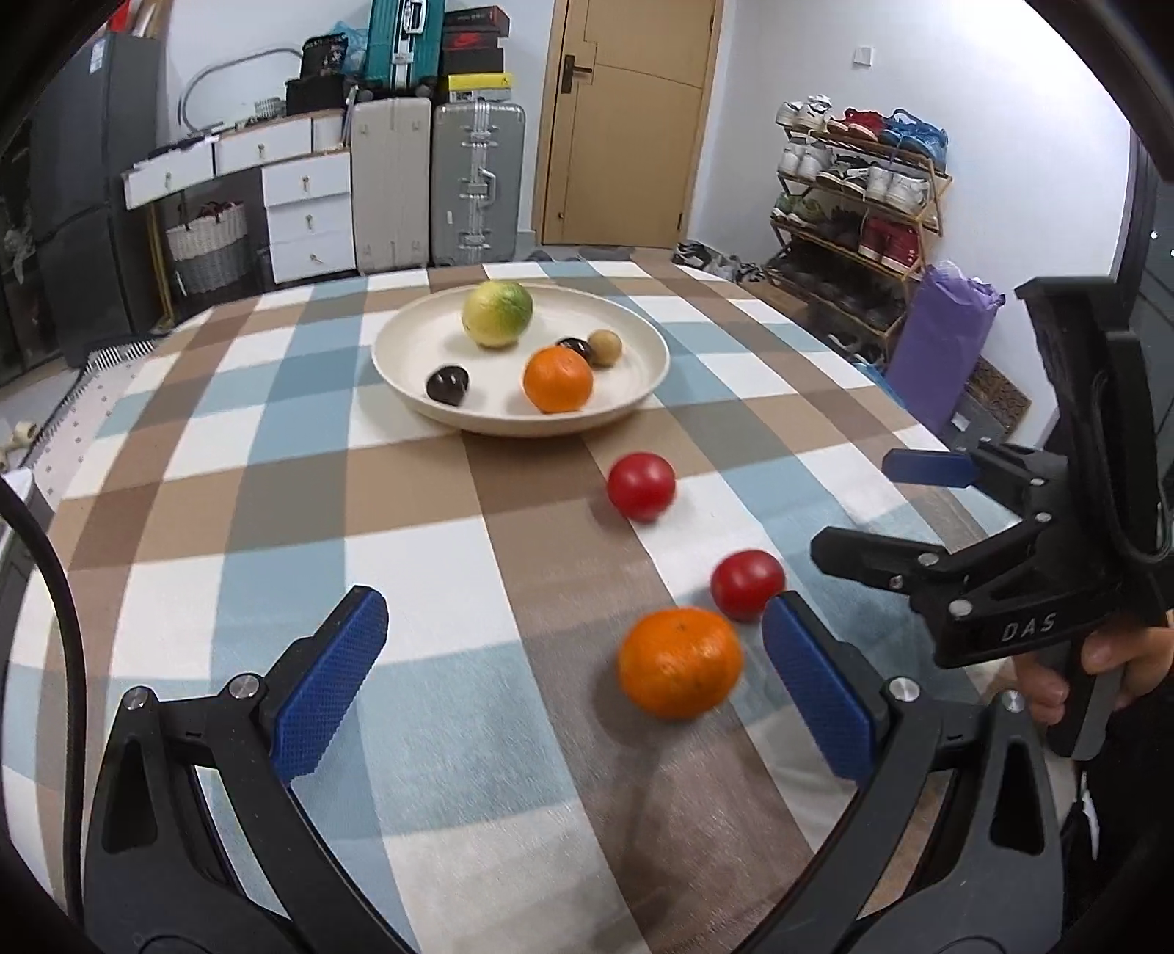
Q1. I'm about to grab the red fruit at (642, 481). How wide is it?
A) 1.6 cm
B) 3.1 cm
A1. B)

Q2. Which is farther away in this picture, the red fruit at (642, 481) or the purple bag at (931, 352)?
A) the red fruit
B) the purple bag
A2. B)

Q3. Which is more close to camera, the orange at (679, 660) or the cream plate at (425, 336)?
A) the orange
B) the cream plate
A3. A)

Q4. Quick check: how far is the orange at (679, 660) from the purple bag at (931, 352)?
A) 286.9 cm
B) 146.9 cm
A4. B)

